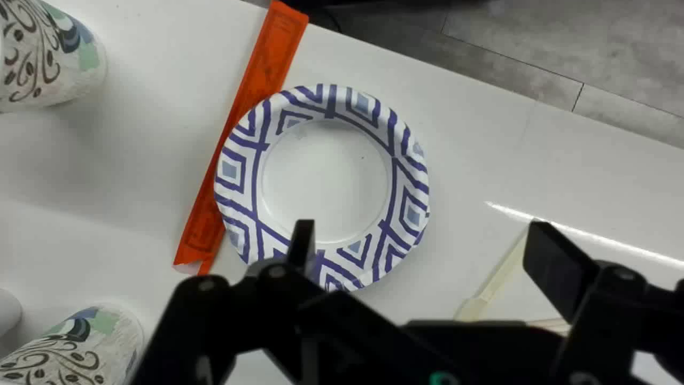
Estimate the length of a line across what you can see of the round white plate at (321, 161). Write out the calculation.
Real size ~ 15.8 cm
Edges: (222, 150), (428, 218)
Size in pixels = sqrt((428 - 222)**2 + (218 - 150)**2) = 217 px
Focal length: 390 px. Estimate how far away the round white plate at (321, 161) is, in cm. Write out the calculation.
Depth = focal length * real size / size in pixels = 390 * 15.8 / 217 = 28.4 cm
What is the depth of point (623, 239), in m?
0.331
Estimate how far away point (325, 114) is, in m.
0.291
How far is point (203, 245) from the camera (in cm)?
30.9
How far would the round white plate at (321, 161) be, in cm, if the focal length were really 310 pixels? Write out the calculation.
Depth = focal length * real size / size in pixels = 310 * 15.8 / 217 = 22.6 cm
